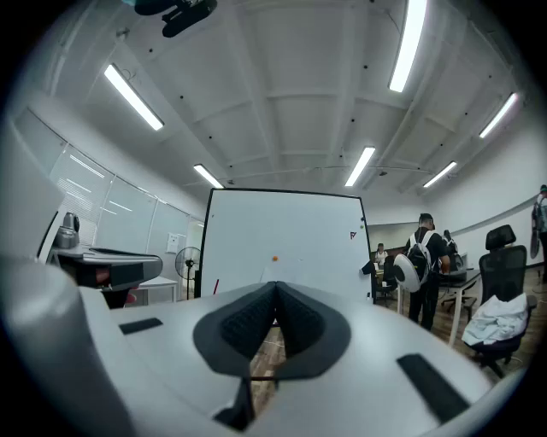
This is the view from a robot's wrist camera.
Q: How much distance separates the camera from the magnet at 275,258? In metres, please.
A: About 0.809 m
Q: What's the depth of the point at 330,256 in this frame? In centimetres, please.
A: About 84.4 cm
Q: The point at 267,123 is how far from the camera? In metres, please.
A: About 2.361 m
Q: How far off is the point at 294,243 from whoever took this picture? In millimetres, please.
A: About 849 mm
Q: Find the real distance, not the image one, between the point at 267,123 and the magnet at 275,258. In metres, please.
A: About 2.741 m
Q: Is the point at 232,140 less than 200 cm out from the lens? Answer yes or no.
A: No
